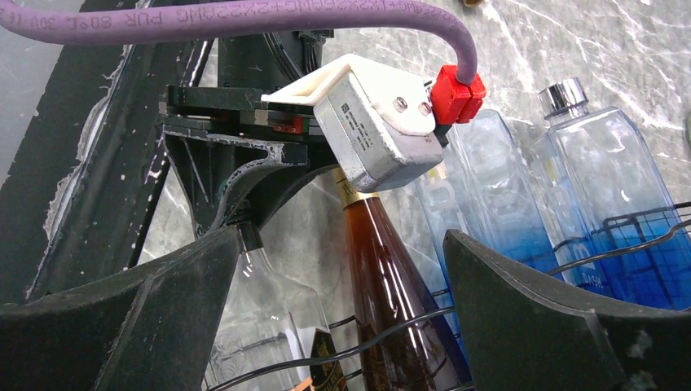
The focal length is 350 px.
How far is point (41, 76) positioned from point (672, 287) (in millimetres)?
531

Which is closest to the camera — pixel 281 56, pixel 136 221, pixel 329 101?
pixel 329 101

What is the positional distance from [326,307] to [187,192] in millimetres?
143

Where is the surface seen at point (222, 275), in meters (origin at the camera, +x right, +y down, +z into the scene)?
(-0.049, 0.031, 0.133)

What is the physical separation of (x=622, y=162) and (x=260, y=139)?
0.26 metres

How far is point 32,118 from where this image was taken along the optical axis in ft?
0.97

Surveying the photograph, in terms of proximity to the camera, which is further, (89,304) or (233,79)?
(233,79)

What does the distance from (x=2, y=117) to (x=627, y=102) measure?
584 millimetres

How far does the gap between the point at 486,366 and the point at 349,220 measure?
0.17m

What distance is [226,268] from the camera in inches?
5.40

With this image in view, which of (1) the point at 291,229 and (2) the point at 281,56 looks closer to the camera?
(2) the point at 281,56

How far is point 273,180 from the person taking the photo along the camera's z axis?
224 millimetres

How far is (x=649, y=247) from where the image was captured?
25.4 cm

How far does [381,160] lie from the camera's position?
5.02 inches

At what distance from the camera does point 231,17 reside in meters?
0.09

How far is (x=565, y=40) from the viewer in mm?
369

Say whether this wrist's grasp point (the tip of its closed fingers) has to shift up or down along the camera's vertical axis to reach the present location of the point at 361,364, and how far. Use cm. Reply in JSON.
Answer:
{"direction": "down", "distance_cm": 10.3}

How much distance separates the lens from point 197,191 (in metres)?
0.22

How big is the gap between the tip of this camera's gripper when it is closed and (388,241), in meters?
0.11

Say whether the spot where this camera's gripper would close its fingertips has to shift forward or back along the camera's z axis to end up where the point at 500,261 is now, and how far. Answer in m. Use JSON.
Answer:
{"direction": "back", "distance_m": 0.045}

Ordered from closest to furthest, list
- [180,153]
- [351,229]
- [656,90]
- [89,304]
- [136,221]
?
[89,304]
[180,153]
[351,229]
[136,221]
[656,90]

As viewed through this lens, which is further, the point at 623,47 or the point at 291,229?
the point at 623,47

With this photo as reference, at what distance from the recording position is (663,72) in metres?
0.37

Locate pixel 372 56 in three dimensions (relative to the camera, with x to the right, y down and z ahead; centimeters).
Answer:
(2.0, -13.4, 34.4)

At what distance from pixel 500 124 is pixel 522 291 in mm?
200

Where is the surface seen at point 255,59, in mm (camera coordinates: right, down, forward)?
(-48, -68, 177)

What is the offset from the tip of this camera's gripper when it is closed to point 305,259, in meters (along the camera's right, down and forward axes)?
(-0.034, 0.036, 0.148)
